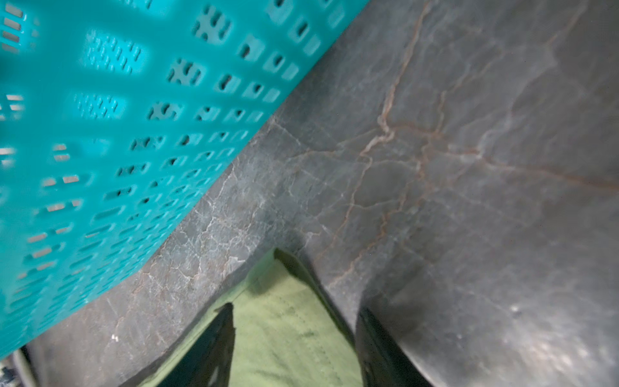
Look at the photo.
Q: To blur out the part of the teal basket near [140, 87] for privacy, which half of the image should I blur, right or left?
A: left
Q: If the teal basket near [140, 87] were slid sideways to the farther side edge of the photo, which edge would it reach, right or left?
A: right
